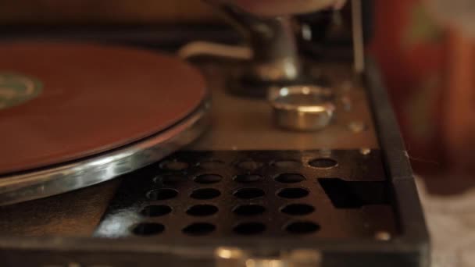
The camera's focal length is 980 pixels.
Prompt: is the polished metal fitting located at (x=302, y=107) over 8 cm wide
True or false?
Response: False

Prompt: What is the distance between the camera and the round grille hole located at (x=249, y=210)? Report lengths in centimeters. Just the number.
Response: 44

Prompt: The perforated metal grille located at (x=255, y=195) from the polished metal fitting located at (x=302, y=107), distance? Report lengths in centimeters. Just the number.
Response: 8

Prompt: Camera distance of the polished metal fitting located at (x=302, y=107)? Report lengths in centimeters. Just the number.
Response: 51

